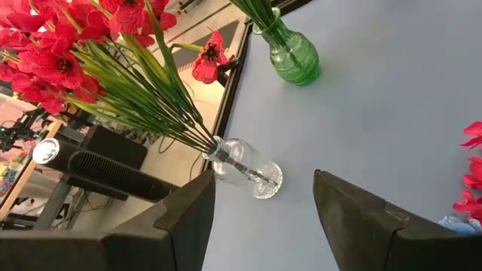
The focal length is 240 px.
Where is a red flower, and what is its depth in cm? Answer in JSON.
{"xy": [212, 57], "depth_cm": 14.4}
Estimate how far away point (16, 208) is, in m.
2.368
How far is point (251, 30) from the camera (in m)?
0.650
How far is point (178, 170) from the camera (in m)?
2.201
